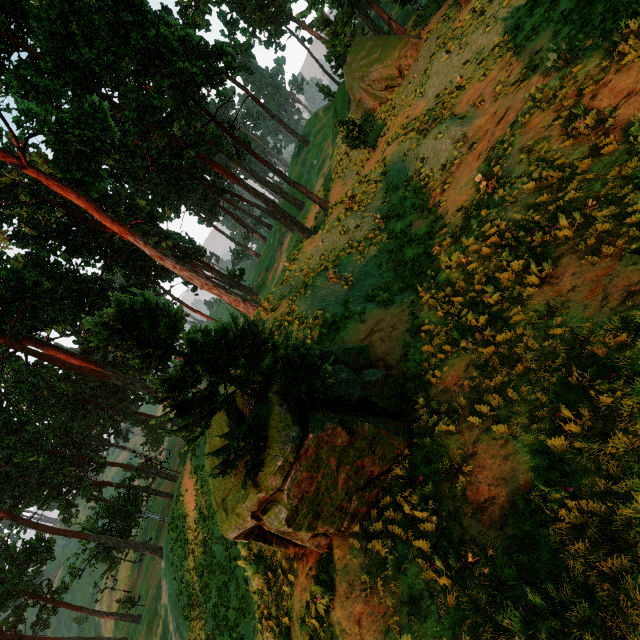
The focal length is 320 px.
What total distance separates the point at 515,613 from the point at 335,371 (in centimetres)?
461

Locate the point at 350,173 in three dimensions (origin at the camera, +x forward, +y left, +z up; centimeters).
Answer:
(2623, -250, 1201)

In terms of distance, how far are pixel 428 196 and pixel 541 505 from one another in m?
13.8

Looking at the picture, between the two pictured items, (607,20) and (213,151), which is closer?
(607,20)

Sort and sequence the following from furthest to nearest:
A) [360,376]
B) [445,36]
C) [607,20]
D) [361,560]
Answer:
1. [445,36]
2. [607,20]
3. [360,376]
4. [361,560]

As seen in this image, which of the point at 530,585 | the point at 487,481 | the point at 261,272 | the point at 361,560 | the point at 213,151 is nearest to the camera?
the point at 530,585

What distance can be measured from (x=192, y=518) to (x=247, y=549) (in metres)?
23.5

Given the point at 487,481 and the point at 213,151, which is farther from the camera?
the point at 213,151

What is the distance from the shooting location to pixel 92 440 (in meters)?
70.3

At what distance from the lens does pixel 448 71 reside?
16984 mm

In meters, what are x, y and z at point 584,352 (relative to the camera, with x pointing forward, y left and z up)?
(5.32, -4.40, -0.54)

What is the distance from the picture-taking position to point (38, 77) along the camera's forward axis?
17703 millimetres

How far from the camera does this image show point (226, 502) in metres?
6.46

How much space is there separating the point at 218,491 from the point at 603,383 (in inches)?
286

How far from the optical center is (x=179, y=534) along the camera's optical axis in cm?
2936

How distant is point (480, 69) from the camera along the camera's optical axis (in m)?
15.4

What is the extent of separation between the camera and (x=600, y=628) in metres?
3.61

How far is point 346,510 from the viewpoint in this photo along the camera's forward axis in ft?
20.4

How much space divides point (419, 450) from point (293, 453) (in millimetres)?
2890

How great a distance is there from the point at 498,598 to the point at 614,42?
502 inches

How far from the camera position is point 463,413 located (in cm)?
669

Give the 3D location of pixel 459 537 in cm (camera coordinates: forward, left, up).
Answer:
(529, -231, -359)
